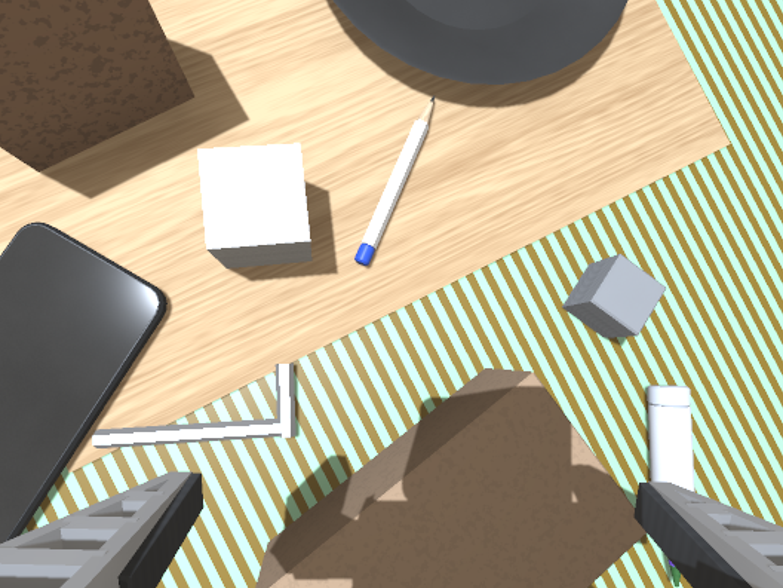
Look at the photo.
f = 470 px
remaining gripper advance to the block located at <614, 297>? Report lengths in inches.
Around 4.9 inches
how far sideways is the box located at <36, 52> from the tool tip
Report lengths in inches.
Left: 5.0 inches
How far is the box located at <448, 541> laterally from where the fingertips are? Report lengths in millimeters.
Right: 17 millimeters
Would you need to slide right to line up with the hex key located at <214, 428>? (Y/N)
N
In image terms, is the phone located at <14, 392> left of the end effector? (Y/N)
Y
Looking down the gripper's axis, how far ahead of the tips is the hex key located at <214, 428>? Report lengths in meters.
Around 0.103 meters
